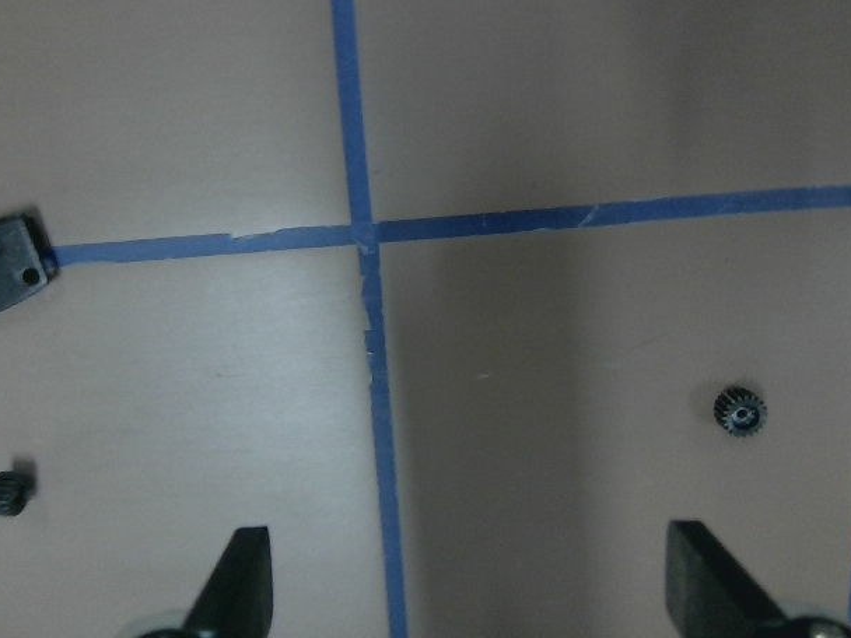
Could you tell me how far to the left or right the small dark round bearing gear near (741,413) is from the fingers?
Right by 14.5 cm

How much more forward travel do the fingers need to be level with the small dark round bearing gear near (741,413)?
15.5 cm

